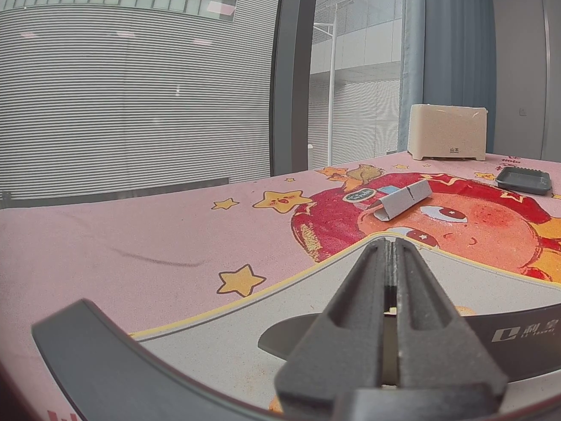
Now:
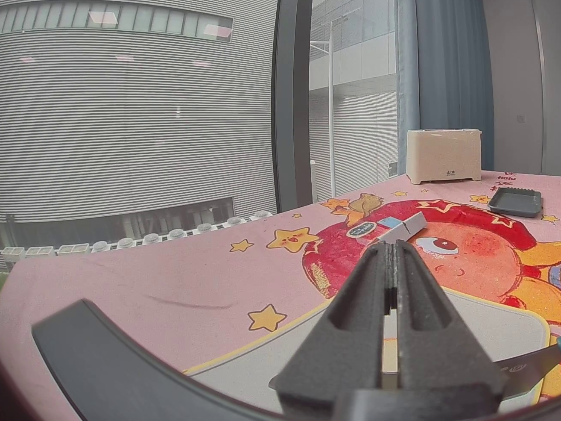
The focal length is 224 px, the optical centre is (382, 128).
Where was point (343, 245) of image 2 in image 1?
[338, 208]
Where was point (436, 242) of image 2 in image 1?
[442, 211]
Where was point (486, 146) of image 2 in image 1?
[489, 132]
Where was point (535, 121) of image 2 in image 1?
[537, 115]
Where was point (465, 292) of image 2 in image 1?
[481, 262]
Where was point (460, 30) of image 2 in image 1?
[468, 16]
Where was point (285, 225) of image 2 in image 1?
[276, 187]
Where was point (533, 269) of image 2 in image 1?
[552, 242]
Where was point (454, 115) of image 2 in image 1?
[457, 102]
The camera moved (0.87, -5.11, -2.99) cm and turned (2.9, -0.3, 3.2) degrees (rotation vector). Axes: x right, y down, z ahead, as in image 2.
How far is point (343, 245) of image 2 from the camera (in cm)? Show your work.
Same point in image 1: (338, 208)
Lens distortion: too large to triangulate
Estimated depth: about 31.5 cm
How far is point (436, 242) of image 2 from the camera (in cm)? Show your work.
Same point in image 1: (442, 211)
Lens distortion: too large to triangulate
Estimated depth: about 31.5 cm
